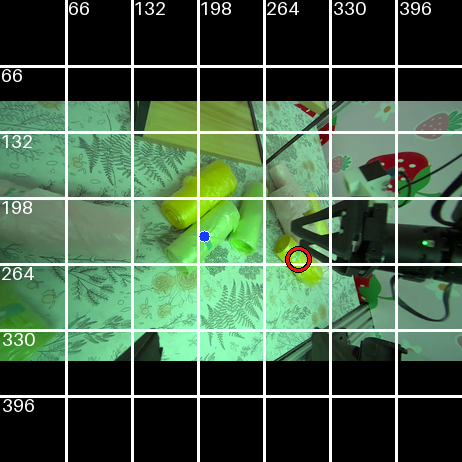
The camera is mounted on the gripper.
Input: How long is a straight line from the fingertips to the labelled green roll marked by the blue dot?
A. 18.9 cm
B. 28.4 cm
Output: A
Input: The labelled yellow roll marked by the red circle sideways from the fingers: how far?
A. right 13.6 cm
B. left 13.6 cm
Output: A
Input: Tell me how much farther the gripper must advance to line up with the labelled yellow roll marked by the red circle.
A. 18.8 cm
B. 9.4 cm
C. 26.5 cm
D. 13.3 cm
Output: C
